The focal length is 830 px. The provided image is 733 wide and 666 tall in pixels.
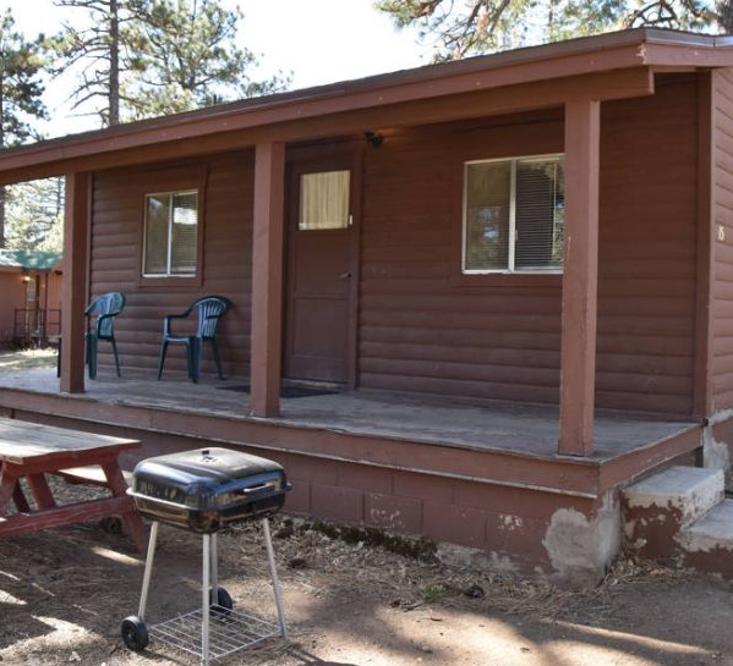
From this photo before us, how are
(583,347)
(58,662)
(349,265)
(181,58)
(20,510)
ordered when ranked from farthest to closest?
(181,58) > (349,265) > (20,510) > (583,347) > (58,662)

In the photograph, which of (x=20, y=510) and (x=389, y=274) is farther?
(x=389, y=274)

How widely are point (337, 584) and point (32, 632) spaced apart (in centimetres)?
131

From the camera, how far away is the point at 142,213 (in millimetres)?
8215

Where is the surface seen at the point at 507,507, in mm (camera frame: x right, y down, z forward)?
(656, 816, 3888)

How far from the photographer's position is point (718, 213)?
5171mm

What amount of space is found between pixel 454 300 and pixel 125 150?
2602 mm

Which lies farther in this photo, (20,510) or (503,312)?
(503,312)

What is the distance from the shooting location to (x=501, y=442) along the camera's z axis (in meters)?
4.08

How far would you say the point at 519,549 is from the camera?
3840mm

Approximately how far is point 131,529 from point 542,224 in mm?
3359

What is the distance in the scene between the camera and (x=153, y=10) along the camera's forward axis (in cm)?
1907

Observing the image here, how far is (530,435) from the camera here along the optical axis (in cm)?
438

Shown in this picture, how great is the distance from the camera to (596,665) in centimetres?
296

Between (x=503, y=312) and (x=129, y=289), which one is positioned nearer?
(x=503, y=312)

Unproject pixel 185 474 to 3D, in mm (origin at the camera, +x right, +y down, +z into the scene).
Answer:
(-609, 476, 2798)

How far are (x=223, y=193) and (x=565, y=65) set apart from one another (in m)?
4.50

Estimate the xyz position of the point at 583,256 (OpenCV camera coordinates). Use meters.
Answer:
(0.98, -0.35, 3.73)

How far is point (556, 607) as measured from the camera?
352cm

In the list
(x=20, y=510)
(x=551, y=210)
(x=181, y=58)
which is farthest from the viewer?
(x=181, y=58)

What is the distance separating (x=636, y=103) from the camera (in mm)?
5305

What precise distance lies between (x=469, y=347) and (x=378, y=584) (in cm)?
254

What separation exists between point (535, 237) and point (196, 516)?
3.76 meters
